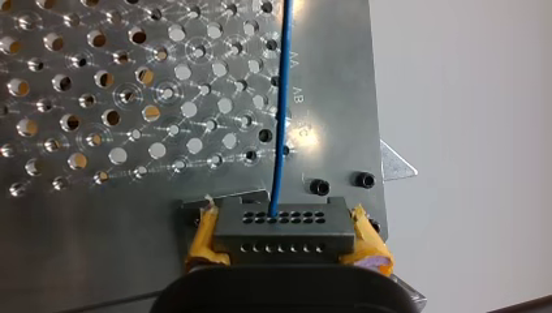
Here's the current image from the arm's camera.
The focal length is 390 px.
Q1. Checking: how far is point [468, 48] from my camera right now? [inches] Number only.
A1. 10.7

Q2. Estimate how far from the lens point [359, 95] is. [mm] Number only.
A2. 238

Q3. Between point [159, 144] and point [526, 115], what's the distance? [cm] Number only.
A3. 26.3

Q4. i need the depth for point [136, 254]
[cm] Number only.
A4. 21.7

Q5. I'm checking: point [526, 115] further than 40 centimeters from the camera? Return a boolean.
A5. False

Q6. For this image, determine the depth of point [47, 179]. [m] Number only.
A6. 0.202

